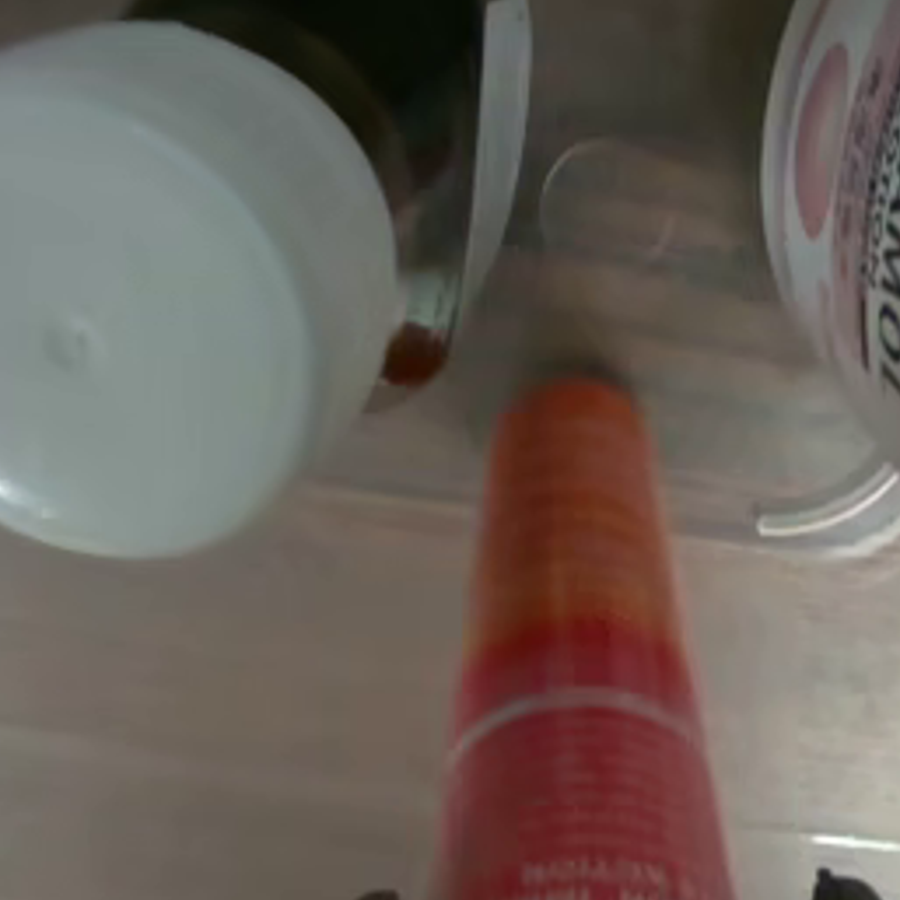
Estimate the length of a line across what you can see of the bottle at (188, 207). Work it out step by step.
True span ≈ 2.7 cm
Opposite edges: (79, 29), (332, 441)
Span in pixels = √((332 − 79)² + (441 − 29)²) = 483 px
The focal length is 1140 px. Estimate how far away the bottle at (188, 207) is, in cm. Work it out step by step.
Distance = focal length × true span / span in pixels = 1140 × 2.7 / 483 = 6.4 cm
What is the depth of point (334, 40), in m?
0.088
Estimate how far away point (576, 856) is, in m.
0.085
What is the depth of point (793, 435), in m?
0.192
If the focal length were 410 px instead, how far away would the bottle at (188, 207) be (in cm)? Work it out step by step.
Distance = focal length × true span / span in pixels = 410 × 2.7 / 483 = 2.3 cm
